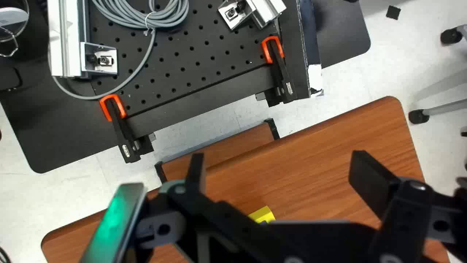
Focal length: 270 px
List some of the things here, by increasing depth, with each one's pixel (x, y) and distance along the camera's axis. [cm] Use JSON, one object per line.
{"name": "metal bracket", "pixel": [71, 55], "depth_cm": 38.8}
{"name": "orange black clamp", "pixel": [131, 148], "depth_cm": 40.7}
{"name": "orange black clamp", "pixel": [271, 47], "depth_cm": 42.1}
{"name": "black perforated board", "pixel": [202, 52], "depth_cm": 43.3}
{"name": "black caster wheel", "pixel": [451, 36], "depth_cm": 120.7}
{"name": "black caster wheel", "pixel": [415, 117], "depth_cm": 121.3}

